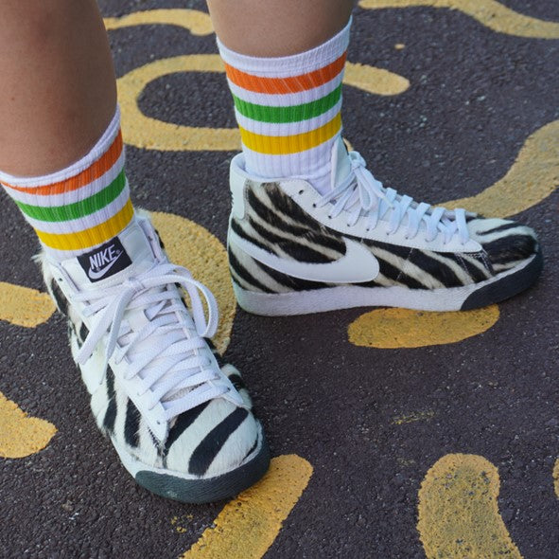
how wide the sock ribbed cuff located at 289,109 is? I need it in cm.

Roughly 10.1 cm.

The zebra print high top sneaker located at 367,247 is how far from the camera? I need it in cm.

Roughly 106.9 cm.

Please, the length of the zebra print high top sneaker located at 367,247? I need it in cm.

Roughly 27.6 cm.

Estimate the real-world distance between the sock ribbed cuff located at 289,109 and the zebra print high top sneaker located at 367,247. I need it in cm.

Roughly 14.7 cm.

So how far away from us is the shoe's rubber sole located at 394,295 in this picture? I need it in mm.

Roughly 1094 mm.

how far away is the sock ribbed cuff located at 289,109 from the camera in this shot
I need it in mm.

Roughly 1006 mm.

